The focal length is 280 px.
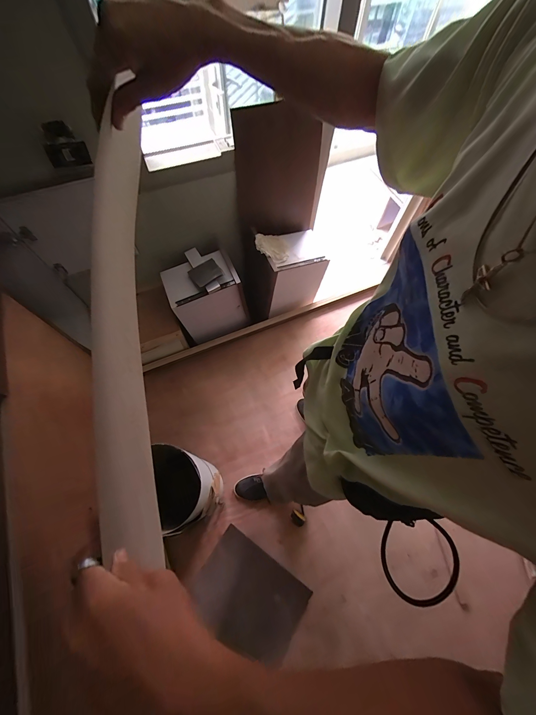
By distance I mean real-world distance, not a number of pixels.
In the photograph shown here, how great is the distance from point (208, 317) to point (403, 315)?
120.4 centimetres

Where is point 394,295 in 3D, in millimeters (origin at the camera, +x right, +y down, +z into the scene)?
(135, -66, 298)

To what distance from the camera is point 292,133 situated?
1105mm

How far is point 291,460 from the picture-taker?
600mm

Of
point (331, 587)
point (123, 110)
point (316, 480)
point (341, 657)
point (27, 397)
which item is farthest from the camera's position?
point (331, 587)

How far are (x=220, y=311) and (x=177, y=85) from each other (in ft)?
3.66

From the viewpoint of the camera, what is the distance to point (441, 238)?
19.7cm

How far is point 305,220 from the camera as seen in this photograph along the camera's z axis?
1.48 meters

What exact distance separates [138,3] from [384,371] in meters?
0.40

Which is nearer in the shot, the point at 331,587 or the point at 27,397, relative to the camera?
the point at 27,397

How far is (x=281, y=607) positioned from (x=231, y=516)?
0.36m

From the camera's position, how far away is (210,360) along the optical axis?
1.46m

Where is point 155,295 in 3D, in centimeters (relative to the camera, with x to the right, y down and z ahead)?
(-55.7, -30.4, 137.7)

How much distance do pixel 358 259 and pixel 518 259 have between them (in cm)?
242.4

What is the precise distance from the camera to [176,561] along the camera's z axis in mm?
1070

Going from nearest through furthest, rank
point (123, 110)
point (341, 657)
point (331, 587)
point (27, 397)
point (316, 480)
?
point (123, 110) → point (316, 480) → point (27, 397) → point (341, 657) → point (331, 587)

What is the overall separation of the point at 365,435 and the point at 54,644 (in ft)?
2.54

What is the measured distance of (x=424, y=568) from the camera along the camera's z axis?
113.3 cm

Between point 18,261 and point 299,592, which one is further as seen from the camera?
point 299,592

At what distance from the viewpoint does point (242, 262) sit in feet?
4.70

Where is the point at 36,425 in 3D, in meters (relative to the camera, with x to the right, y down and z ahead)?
(-0.586, 0.172, 0.705)

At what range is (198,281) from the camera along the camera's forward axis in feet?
4.00

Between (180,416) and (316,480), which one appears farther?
(180,416)
